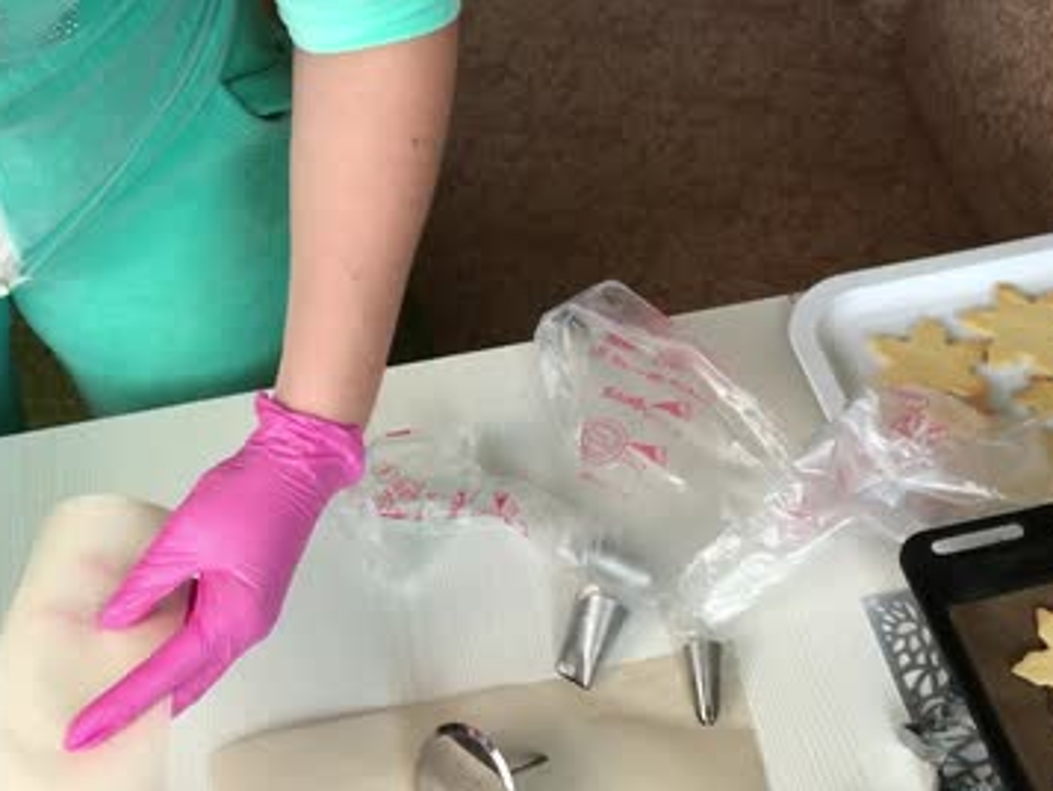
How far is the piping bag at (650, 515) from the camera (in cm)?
84.3
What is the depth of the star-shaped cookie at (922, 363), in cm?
90.8
